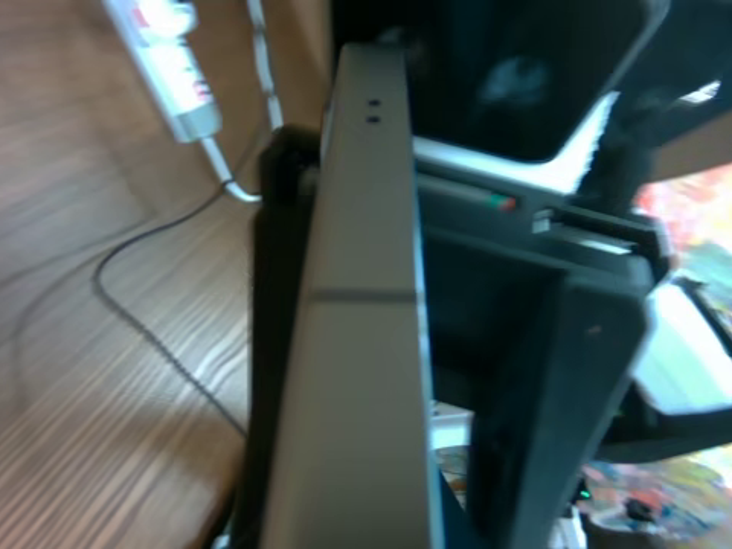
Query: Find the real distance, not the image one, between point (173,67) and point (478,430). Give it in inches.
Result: About 20.3 inches
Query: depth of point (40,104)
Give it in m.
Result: About 0.405 metres
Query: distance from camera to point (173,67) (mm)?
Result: About 514 millimetres
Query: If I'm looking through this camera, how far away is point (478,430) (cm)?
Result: About 13.0 centimetres
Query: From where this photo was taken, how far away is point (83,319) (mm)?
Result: About 409 millimetres
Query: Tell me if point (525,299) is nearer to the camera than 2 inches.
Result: Nope
